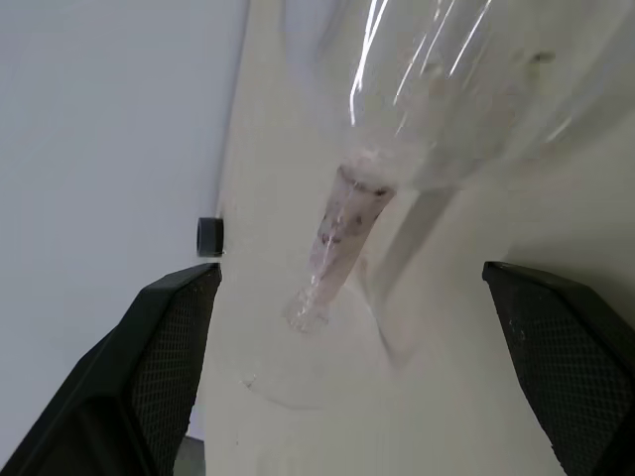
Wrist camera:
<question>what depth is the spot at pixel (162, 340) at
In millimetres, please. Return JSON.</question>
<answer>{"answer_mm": 65}</answer>
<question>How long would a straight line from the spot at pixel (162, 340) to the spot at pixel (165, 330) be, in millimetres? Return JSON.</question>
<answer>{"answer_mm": 2}</answer>
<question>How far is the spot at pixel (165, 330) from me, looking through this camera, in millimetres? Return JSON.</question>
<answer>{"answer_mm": 66}</answer>
